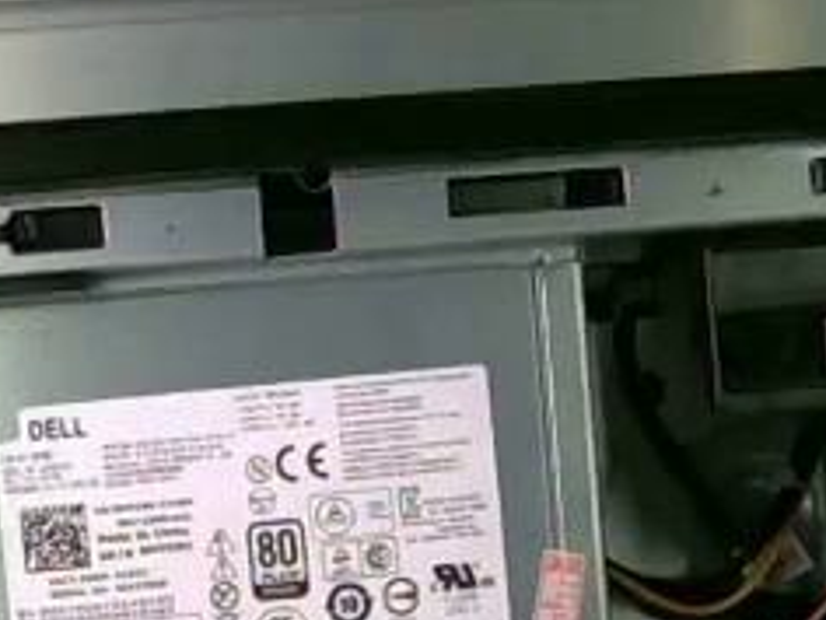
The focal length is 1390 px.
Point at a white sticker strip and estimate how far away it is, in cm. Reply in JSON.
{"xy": [285, 520], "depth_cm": 21.7}
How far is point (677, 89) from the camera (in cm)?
21.0
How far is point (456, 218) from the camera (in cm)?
20.9
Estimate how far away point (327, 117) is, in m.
0.207
